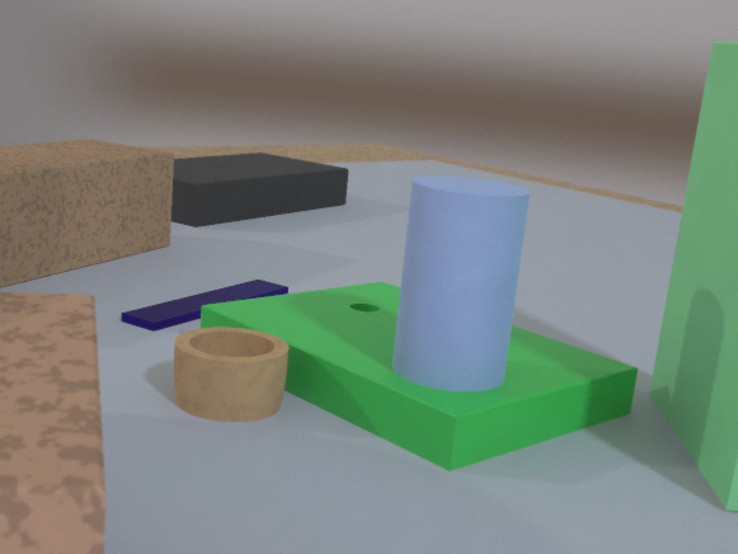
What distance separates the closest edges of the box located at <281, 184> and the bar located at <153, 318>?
around 5 inches

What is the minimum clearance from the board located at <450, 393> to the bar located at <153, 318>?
around 1 inch

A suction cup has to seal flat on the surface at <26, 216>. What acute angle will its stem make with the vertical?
around 90 deg

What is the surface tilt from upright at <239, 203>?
around 0 deg

